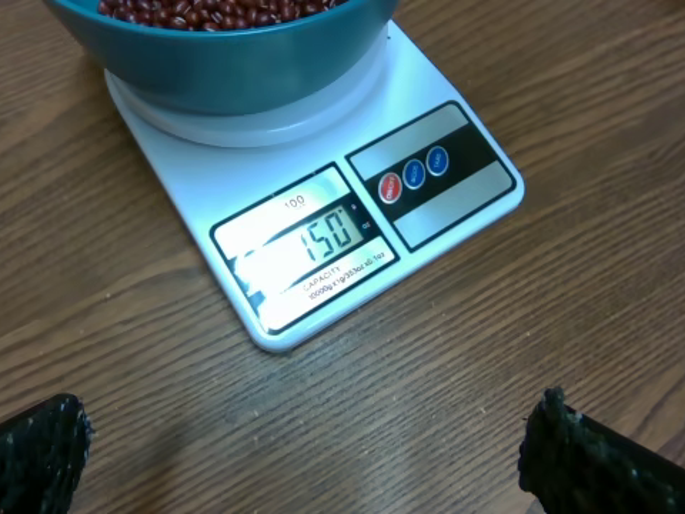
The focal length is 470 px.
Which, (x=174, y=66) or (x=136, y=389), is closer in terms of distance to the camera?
(x=174, y=66)

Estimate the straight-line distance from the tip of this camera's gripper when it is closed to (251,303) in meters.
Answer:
0.106

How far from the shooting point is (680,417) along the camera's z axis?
21.2 centimetres

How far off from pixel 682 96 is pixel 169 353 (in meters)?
0.320

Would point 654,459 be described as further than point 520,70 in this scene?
No

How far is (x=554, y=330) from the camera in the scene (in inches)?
8.71

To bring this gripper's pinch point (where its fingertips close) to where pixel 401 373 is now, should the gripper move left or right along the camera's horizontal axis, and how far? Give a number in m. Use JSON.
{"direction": "right", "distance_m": 0.033}

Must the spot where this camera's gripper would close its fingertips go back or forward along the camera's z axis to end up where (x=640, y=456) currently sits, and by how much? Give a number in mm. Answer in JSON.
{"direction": "back", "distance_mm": 23}

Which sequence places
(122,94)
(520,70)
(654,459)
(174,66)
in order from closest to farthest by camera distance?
(654,459) < (174,66) < (122,94) < (520,70)

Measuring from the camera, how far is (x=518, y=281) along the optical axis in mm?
229

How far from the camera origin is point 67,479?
0.085m

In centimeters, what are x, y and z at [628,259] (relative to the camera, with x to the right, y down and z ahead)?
(14.3, 0.1, 23.9)

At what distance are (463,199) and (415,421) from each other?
10.4 centimetres

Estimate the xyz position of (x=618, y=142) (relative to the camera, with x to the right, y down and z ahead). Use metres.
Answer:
(0.153, -0.064, 0.266)

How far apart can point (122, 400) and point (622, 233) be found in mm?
254

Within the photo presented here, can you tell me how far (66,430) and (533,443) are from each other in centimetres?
9.2

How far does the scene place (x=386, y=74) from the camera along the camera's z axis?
23.9 centimetres

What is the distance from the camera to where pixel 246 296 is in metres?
0.195

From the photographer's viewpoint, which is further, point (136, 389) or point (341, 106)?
point (341, 106)

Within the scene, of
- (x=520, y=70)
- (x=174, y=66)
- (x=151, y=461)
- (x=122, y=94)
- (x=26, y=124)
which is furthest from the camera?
(x=520, y=70)

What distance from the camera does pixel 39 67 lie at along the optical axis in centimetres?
25.2

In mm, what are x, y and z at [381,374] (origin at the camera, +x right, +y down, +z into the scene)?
(17, 52, 206)

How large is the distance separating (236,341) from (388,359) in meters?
0.069

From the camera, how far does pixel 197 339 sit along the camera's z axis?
0.204m

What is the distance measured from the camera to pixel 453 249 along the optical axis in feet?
0.761

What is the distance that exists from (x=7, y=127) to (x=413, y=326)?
235 mm

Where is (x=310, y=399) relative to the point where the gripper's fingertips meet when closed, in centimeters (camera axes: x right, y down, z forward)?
(-0.7, 2.7, 10.4)
